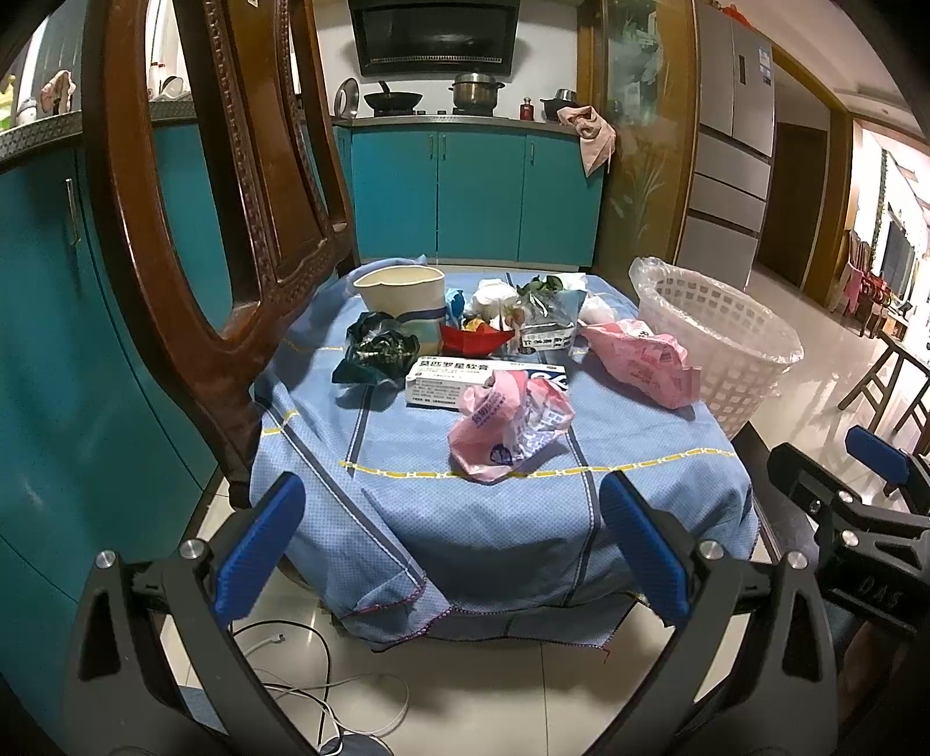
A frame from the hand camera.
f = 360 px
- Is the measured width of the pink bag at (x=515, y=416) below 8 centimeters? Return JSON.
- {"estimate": true}
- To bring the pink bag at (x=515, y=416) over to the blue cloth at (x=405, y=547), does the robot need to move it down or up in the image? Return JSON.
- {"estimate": "down"}
